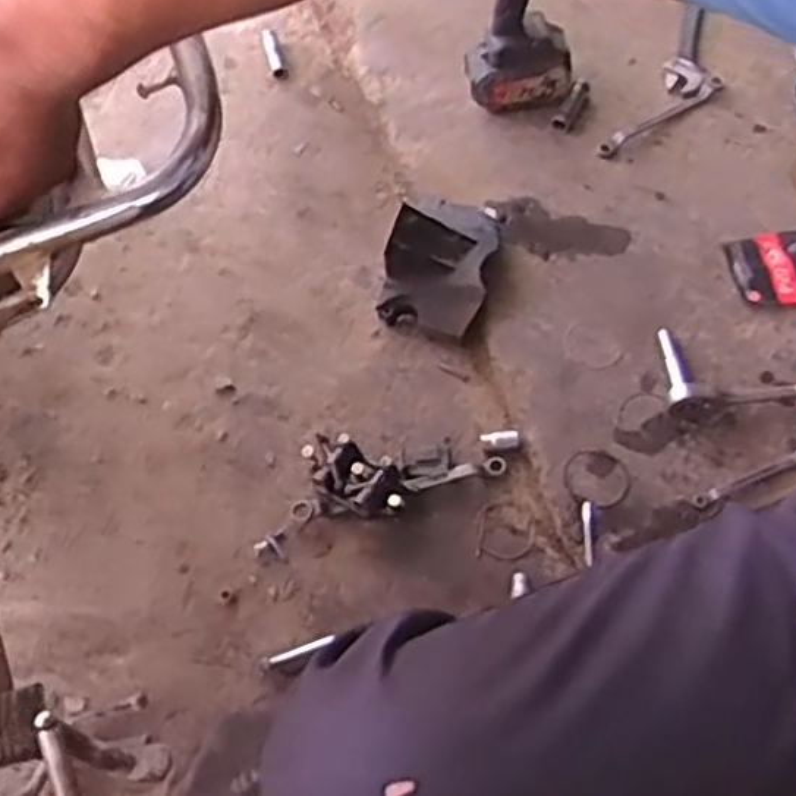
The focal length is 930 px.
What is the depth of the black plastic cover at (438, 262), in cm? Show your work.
Edges: (457, 204), (427, 334)
True size ≈ 15.0 cm
Size in the image = √((457 - 427)² + (334 - 204)²) = 133 px
Distance from the camera = focal length × true size / size in the image = 930 × 15.0 / 133 = 104.9 cm
